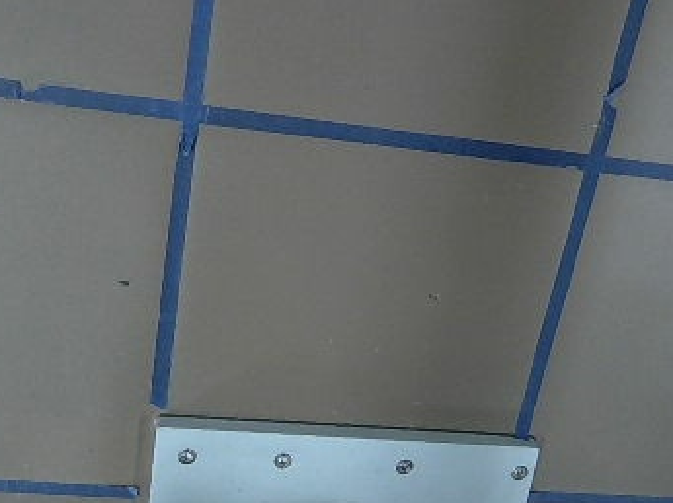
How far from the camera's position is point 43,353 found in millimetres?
529

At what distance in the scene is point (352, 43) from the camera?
19.34 inches

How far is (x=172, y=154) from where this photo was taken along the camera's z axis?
0.499 metres

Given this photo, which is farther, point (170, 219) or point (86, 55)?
point (170, 219)

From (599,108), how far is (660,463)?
0.260 metres

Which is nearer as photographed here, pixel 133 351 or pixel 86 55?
pixel 86 55

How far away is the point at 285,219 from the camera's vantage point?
0.522 meters

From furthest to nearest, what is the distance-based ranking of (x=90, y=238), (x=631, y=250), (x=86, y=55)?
1. (x=631, y=250)
2. (x=90, y=238)
3. (x=86, y=55)

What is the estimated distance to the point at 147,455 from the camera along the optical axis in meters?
0.562

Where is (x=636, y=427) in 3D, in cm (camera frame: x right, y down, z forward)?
(20.4, 12.0, 60.9)

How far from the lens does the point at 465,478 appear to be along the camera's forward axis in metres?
0.588

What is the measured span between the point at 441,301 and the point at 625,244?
0.391 feet

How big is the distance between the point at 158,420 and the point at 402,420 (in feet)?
0.505

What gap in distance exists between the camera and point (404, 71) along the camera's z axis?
1.643 feet

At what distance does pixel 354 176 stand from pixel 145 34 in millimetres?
136

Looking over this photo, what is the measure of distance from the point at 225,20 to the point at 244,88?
3.7 cm

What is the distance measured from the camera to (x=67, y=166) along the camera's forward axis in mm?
493

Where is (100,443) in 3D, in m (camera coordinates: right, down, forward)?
(-0.145, 0.118, 0.555)

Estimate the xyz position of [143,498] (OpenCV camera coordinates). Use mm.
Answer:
(-123, 157, 573)

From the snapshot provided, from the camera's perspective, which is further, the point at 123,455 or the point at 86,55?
the point at 123,455

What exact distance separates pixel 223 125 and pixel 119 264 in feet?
0.326

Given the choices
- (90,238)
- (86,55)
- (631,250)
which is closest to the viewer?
(86,55)

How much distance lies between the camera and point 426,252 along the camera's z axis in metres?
0.541
